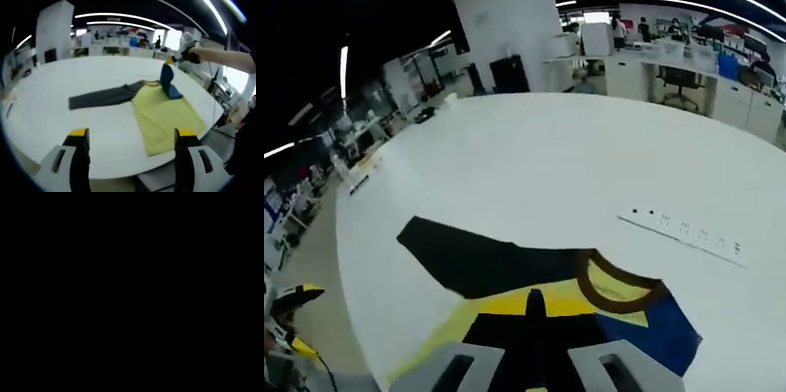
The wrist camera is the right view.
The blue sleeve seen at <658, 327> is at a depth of seven inches.
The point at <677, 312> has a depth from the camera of eight inches.
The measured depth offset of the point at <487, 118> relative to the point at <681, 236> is twenty-four inches.
